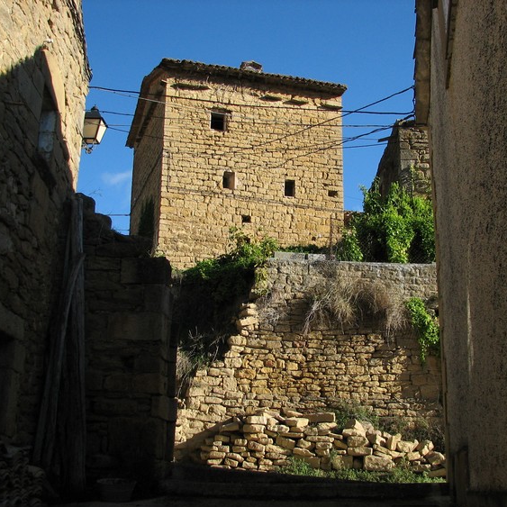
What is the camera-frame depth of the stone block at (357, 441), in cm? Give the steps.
Edge pixels: (346, 442), (368, 441)
Physical size across the view ≈ 35.5 cm
Apparent size = √((368 − 346)² + (442 − 441)²) = 22 px
Focal length ≈ 690 px
Distance = focal length × physical size ÷ apparent size = 690 × 35.5 ÷ 22 = 1113.4 cm
